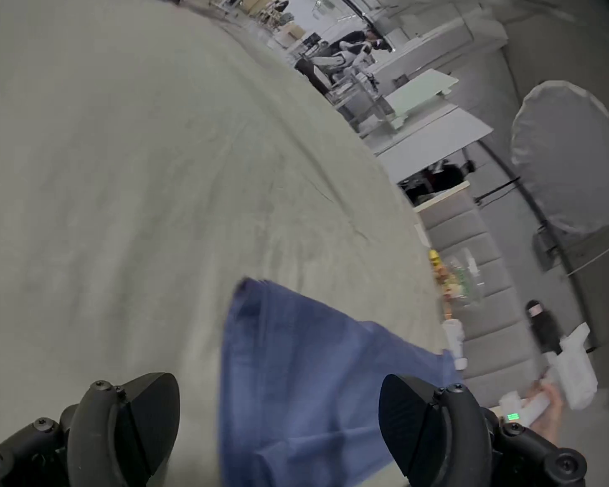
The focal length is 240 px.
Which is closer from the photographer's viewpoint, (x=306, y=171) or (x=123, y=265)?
(x=123, y=265)

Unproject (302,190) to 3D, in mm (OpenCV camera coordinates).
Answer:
(-2, -61, 269)

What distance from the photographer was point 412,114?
3402 mm

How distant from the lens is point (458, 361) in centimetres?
76.4

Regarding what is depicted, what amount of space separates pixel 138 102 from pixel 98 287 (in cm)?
14.9

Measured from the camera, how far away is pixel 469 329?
84.1 cm

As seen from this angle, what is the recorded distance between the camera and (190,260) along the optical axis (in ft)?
0.399

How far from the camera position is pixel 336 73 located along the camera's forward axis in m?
3.361

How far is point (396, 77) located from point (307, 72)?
2.644m

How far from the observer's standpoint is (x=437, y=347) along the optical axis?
557mm

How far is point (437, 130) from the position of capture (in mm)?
2781

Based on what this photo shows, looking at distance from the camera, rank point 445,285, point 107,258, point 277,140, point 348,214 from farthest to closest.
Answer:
1. point 445,285
2. point 348,214
3. point 277,140
4. point 107,258

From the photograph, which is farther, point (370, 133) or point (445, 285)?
point (370, 133)

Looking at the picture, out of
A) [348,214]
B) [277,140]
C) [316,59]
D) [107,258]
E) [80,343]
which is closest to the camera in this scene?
[80,343]

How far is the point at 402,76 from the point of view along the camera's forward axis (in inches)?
170.04

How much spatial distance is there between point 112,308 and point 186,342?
4.0 centimetres

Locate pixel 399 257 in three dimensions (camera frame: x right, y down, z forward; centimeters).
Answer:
(22.0, 2.9, 52.3)

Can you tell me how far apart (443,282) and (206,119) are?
993 mm

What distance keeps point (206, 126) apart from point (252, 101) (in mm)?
140

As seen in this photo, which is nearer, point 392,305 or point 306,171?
point 306,171

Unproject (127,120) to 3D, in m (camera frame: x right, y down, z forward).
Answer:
(-0.120, -0.090, 0.122)

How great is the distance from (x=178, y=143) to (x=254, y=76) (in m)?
0.311

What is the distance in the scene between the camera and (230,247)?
15.0cm
